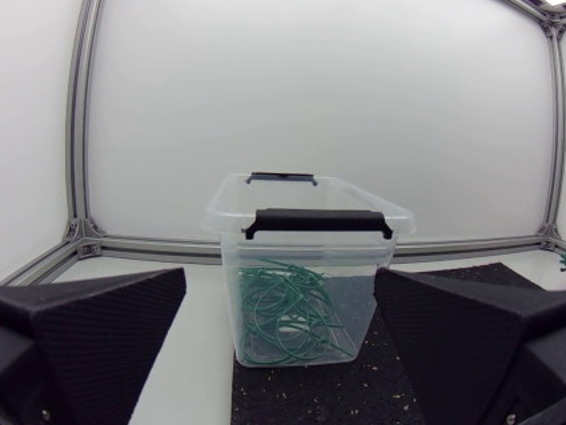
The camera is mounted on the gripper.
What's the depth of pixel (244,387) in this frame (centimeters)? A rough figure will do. roughly 27 cm
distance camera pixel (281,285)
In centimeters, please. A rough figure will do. roughly 26 cm
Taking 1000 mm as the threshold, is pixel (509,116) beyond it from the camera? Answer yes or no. no
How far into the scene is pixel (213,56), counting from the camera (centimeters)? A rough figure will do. roughly 55 cm
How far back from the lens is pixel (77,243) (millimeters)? roughly 527 mm
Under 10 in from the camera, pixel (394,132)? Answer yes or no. no
